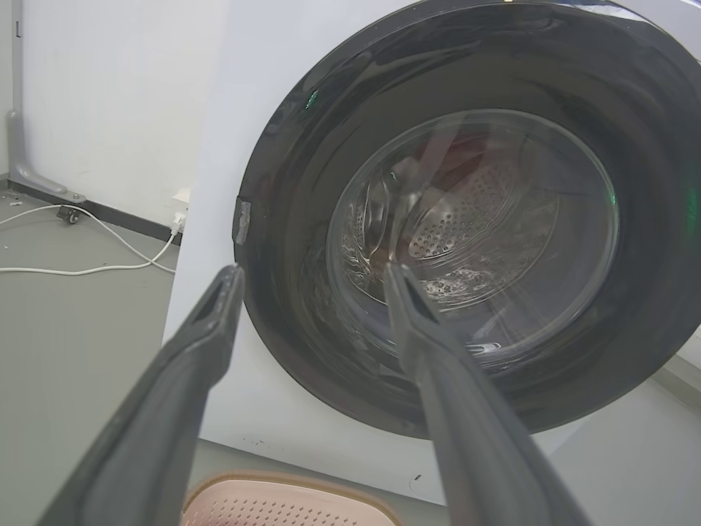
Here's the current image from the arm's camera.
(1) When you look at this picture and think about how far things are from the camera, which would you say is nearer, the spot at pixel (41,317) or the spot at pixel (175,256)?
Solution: The spot at pixel (41,317).
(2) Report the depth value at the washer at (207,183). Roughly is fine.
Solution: Approx. 0.37 meters.
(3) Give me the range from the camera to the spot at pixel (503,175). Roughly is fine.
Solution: Approx. 0.40 meters.
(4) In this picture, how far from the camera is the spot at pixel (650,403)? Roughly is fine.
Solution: Approx. 1.27 meters.
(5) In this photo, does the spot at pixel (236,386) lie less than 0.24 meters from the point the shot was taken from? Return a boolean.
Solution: False
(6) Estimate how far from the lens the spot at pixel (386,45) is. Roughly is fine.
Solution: Approx. 0.30 meters.
